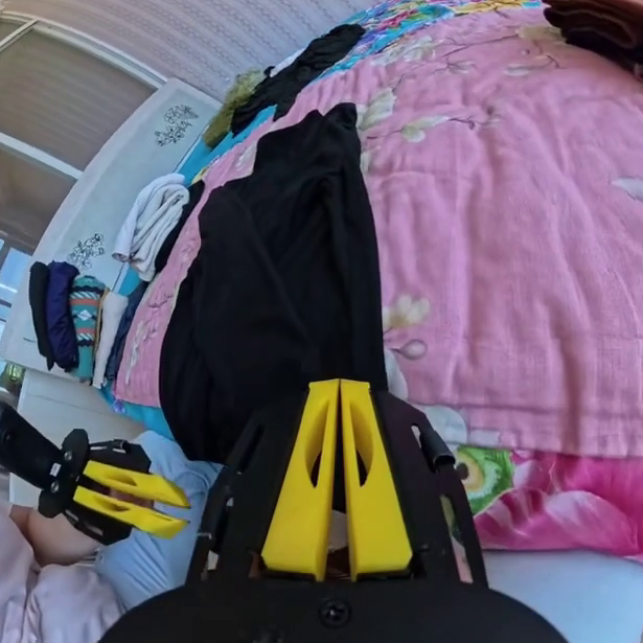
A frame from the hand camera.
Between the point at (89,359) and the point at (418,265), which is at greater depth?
the point at (89,359)
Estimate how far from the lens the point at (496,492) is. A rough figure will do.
approximately 16 centimetres
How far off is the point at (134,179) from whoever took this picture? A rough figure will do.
approximately 144 centimetres
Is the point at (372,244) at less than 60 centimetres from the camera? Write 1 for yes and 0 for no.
1
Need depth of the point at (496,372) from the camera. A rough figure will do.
approximately 16 centimetres
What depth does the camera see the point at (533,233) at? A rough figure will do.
approximately 17 centimetres
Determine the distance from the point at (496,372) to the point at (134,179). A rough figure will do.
approximately 194 centimetres
